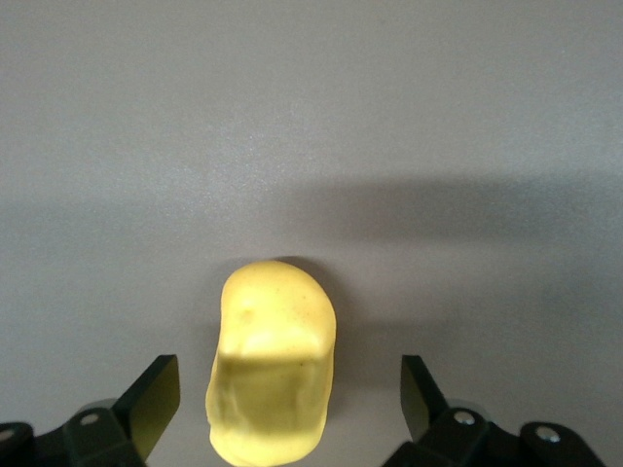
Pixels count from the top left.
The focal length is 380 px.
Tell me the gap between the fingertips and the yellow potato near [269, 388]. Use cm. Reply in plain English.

The straight-line distance between the gripper tips and the yellow potato near [269, 388] is 1.7 cm.

